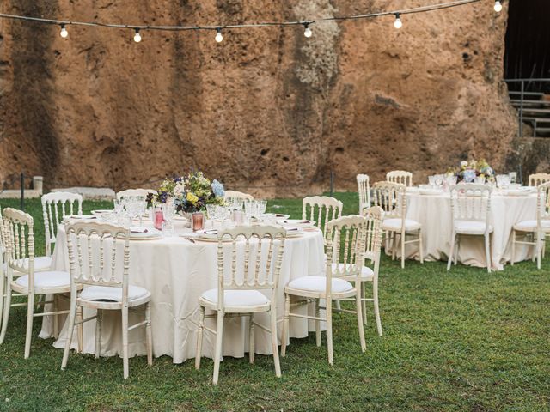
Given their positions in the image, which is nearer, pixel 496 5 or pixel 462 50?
pixel 496 5

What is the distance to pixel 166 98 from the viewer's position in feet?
50.7

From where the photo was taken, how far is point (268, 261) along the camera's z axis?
4344mm

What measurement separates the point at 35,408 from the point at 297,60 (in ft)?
42.4

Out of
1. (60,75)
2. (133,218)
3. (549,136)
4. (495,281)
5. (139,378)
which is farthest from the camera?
(549,136)

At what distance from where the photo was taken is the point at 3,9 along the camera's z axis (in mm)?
14445

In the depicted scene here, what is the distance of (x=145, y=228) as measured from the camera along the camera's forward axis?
5125 millimetres

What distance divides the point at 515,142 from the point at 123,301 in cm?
1445

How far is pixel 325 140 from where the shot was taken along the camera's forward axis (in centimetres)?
1655

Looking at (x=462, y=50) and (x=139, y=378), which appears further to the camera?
(x=462, y=50)

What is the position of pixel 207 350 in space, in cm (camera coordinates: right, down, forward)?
(-46, 99, 474)

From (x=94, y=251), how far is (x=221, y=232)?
45.6 inches

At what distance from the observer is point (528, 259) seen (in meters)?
8.77

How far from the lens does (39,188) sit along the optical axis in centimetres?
1457

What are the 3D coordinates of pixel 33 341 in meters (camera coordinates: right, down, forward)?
(-1.80, 1.01, 5.15)

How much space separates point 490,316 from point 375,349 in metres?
1.51

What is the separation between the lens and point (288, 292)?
189 inches

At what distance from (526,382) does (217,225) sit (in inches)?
100

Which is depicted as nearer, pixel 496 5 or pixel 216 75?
pixel 496 5

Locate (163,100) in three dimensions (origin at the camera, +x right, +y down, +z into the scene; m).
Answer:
(-2.49, -2.36, 15.46)

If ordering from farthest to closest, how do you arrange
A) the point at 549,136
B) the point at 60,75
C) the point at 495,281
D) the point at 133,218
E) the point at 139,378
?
the point at 549,136
the point at 60,75
the point at 495,281
the point at 133,218
the point at 139,378

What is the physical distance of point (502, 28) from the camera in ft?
55.3

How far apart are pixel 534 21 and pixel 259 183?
12.7 metres
